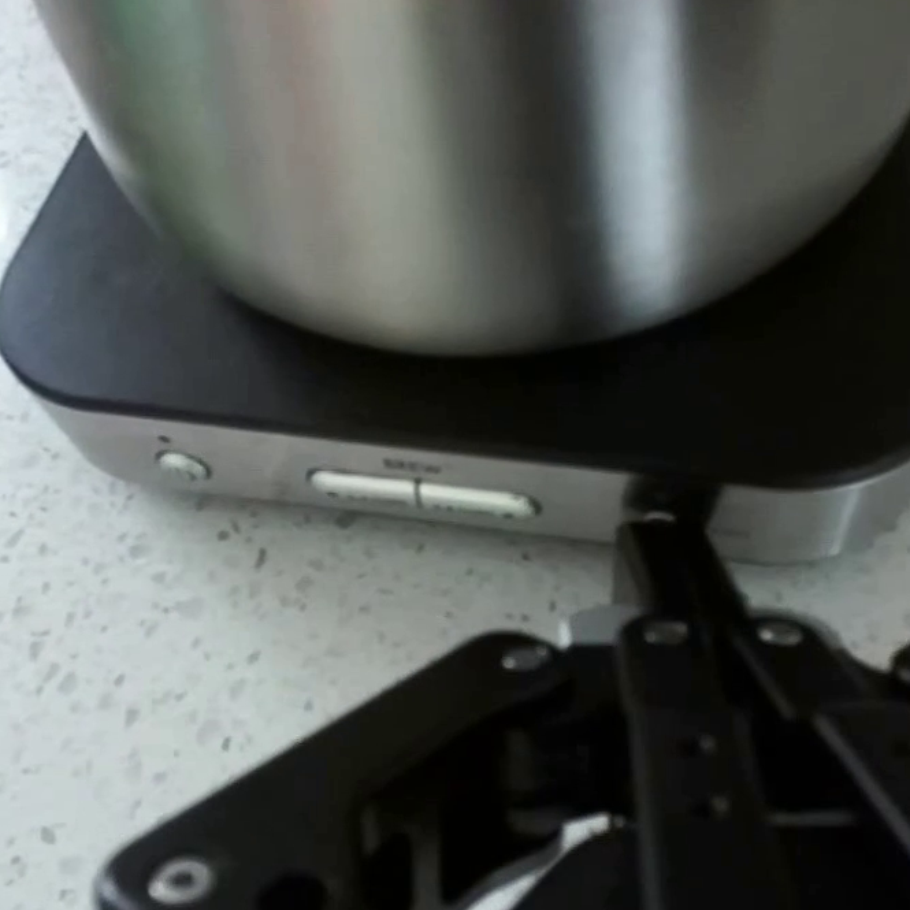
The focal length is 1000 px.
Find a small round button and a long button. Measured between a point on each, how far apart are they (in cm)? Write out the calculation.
Small round button: at (179, 464), depth ~ 18.2 cm
Long button: at (442, 498), depth ~ 17.2 cm
Offset across the image ~ 4.8 cm
Depth offset = 18.2 - 17.2 = 1.0 cm
Straight-line distance = sqrt(offset across the image**2 + depth offset**2) = sqrt(4.8**2 + 1.0**2) = 4.9 cm
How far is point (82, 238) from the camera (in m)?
0.192
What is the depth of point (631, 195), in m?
0.136
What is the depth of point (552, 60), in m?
0.120
